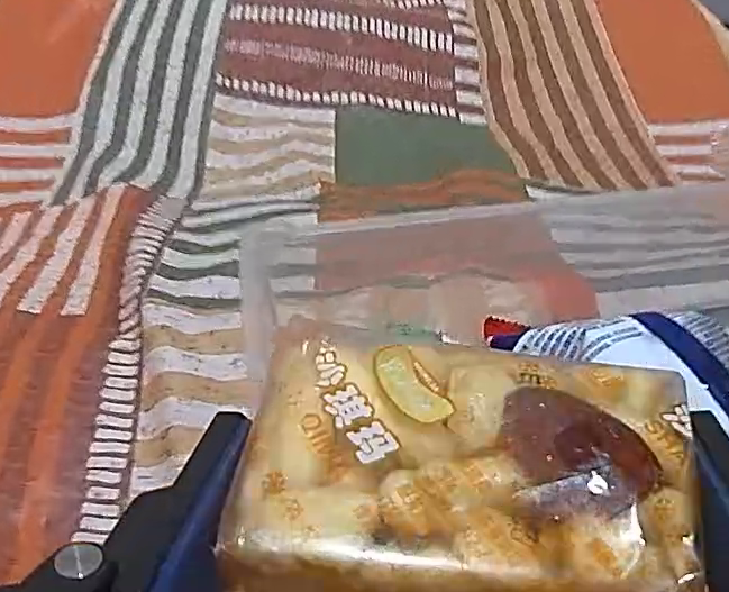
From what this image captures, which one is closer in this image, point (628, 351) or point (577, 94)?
point (628, 351)

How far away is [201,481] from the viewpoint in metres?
0.10

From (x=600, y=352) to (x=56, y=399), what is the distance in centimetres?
20.7

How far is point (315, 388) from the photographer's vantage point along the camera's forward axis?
11.0 cm

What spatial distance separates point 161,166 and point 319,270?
0.844 feet

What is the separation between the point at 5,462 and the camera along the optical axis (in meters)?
0.23

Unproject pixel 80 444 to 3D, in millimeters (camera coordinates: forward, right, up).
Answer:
(245, -110, -57)

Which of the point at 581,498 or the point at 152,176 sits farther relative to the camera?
the point at 152,176

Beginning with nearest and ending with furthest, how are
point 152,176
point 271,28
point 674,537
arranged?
point 674,537 → point 152,176 → point 271,28

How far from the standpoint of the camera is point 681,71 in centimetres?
49.7

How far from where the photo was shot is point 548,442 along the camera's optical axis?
102 mm

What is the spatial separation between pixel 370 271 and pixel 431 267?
0.02 metres

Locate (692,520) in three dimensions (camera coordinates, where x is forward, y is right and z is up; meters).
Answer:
(0.091, 0.048, -0.035)

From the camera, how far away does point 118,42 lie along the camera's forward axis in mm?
476

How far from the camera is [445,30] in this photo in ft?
1.69

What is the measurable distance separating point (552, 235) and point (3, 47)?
458mm

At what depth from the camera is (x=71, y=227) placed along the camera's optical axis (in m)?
0.36
